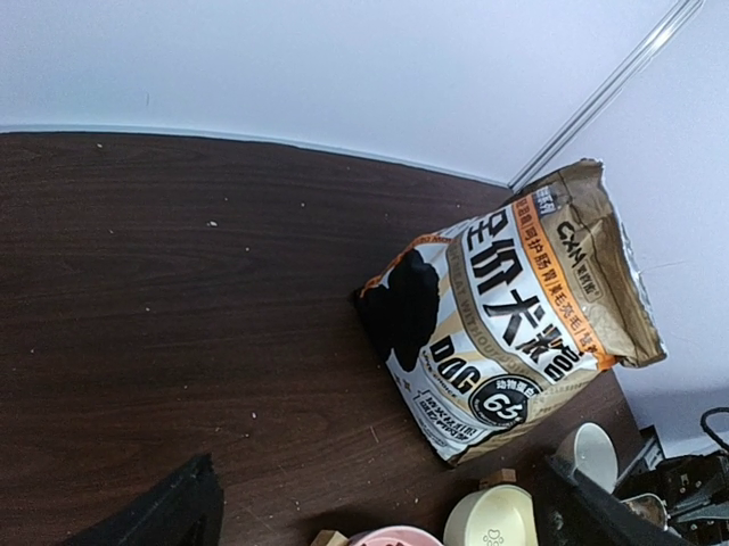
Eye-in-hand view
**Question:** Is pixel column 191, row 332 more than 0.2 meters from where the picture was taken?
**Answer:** yep

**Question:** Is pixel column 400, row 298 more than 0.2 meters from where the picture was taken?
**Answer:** yep

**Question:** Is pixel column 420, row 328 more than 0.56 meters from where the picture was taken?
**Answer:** nope

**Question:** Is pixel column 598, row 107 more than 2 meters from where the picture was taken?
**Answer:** nope

